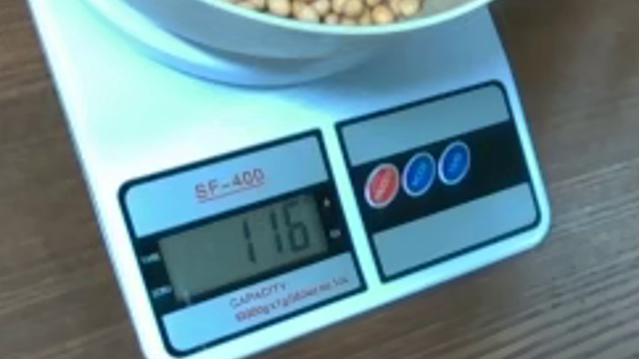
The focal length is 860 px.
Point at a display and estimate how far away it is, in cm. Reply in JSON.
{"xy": [244, 246], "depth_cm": 26.9}
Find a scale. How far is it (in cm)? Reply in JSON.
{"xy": [315, 186], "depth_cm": 27.9}
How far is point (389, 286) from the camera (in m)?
0.288
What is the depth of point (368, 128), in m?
0.288
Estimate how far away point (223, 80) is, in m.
0.263
